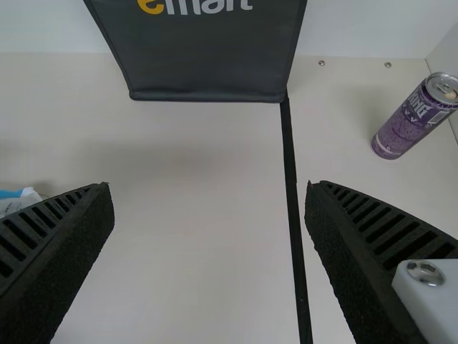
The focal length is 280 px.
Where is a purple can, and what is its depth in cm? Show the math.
Pixel: (433, 100)
Edge pixels: (404, 101), (430, 131)
Apparent size = sqrt((430 - 404)^2 + (131 - 101)^2) = 40 px
Physical size: about 5.7 cm
Depth = focal length * physical size / apparent size = 280 * 5.7 / 40 = 39.9 cm
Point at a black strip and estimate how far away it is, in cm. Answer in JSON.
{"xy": [298, 271], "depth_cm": 41.1}
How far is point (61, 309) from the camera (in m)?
0.077
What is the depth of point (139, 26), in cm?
40.3
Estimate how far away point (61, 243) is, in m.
0.077
